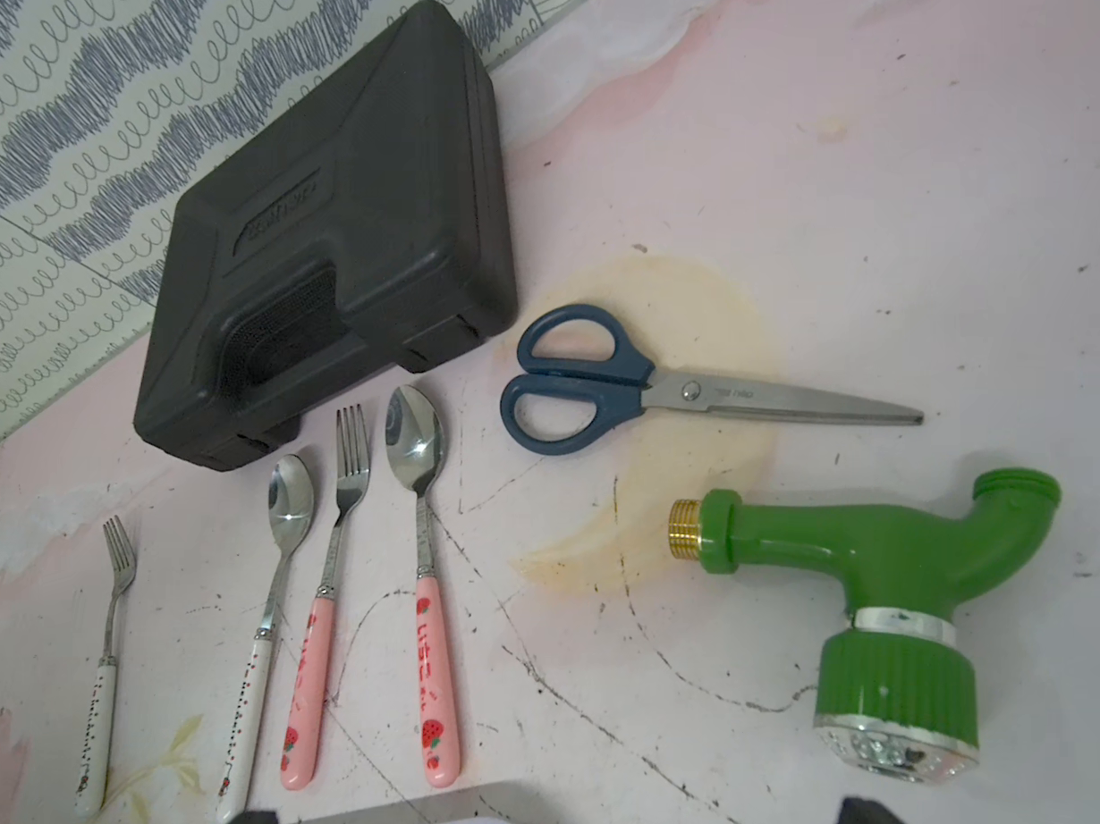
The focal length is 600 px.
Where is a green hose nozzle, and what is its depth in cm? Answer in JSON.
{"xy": [895, 694], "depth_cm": 15.0}
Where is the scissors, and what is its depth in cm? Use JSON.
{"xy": [621, 382], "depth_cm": 25.6}
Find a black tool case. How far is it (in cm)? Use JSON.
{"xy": [341, 240], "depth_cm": 29.3}
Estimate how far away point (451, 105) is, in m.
0.305
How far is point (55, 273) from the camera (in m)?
0.516
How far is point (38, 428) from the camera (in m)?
0.588
